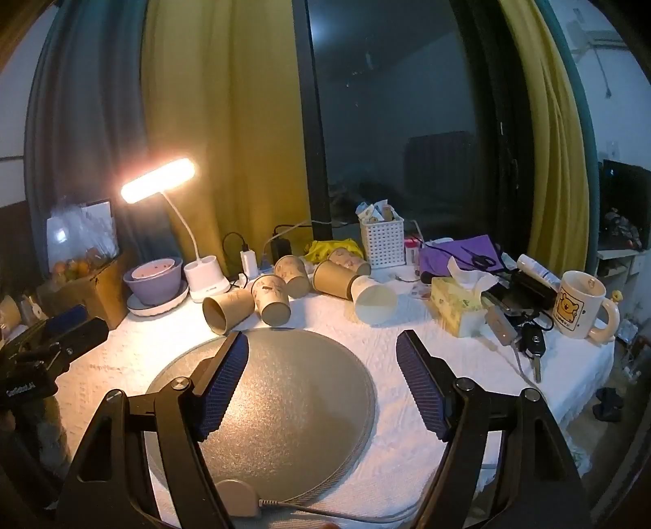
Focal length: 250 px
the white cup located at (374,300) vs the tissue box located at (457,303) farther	white cup
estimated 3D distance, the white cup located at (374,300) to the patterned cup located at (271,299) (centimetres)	17.1
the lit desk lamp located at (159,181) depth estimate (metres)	0.378
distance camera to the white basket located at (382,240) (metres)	0.586
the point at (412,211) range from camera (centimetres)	87.5
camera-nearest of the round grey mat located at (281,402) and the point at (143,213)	round grey mat located at (281,402)
